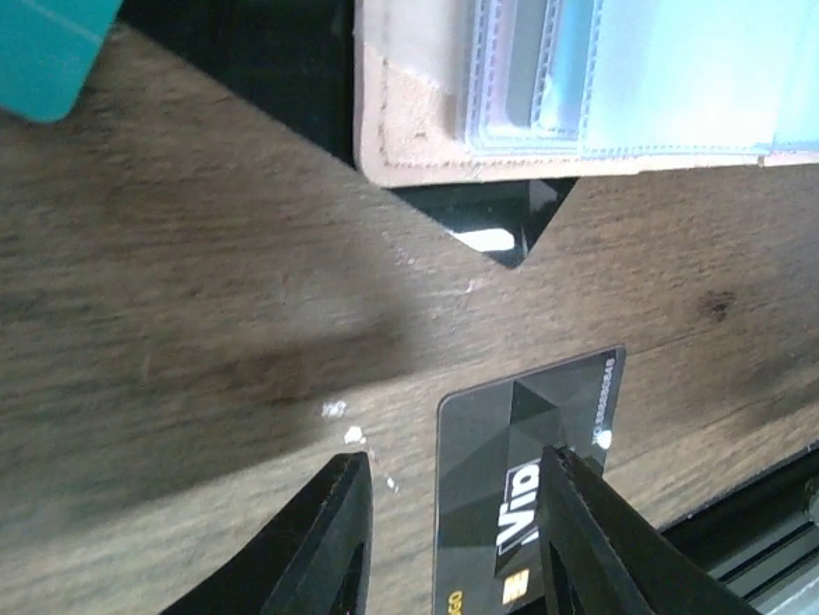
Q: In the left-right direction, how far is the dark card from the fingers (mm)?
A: Right: 9 mm
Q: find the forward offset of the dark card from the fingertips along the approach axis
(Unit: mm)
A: 30 mm
